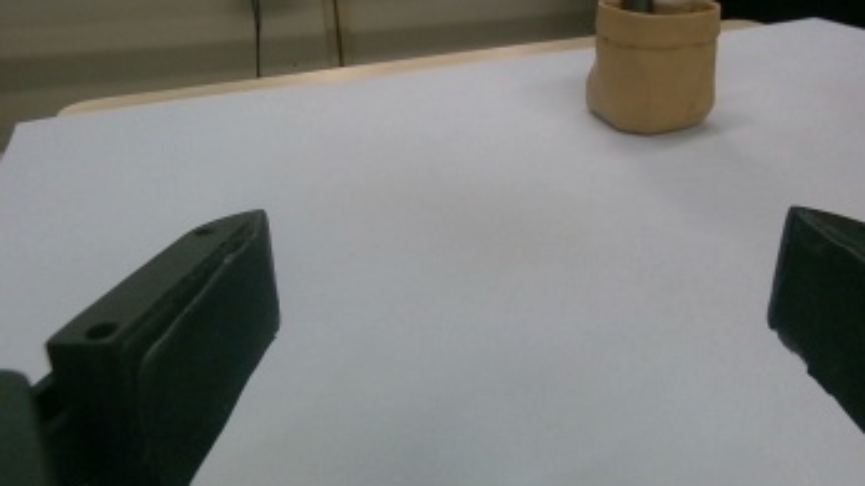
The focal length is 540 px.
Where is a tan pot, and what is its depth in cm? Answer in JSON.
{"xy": [649, 83], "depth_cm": 33.6}
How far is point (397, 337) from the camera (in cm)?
20.3
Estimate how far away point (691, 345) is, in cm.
20.2
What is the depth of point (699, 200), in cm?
29.0
